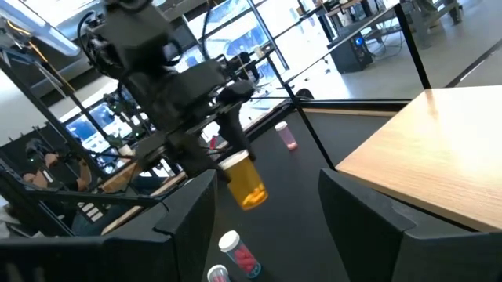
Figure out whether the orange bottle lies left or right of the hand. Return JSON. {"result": "left"}
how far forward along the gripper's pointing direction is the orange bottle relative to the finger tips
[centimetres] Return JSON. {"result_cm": 17.7}
